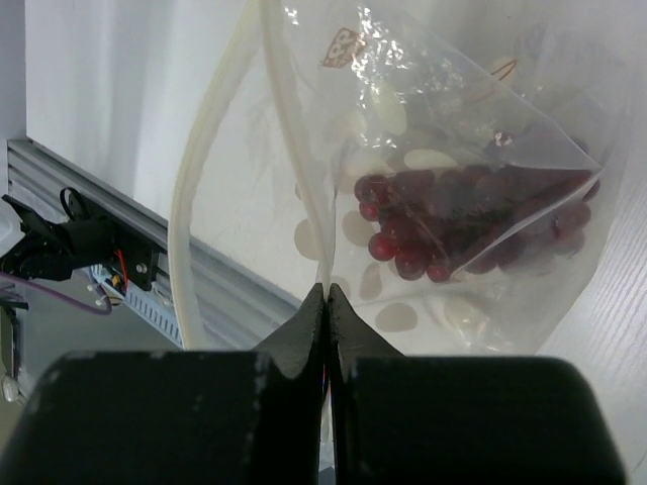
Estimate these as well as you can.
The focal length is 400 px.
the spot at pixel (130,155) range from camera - 19.0 in
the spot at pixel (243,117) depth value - 15.6 in
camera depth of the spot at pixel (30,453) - 1.0 in
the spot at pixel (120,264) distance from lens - 20.1 in
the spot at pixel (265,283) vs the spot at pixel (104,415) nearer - the spot at pixel (104,415)
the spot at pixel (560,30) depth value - 9.5 in
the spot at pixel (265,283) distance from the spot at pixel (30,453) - 14.9 in
